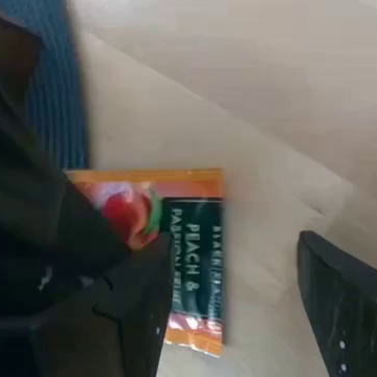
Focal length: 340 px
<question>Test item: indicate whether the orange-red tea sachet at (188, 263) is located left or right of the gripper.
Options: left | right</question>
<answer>left</answer>
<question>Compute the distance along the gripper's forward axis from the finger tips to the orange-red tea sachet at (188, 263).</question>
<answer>0.008 m</answer>
